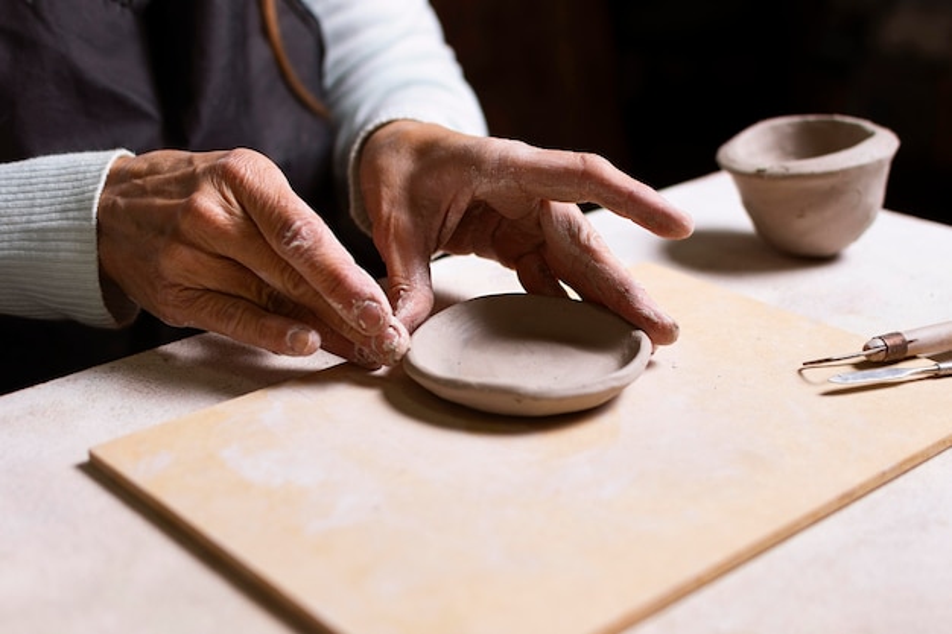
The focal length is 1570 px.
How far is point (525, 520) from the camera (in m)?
0.688
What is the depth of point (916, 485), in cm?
72.5
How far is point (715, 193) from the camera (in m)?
1.094
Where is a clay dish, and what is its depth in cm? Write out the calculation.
Pixel: (528, 355)
Edges: (409, 355), (650, 355)
Size in the image = 650 − 409 = 241 px
True size ≈ 12.3 cm
Distance from the camera = focal length × true size / size in the image = 1570 × 12.3 / 241 = 80.1 cm
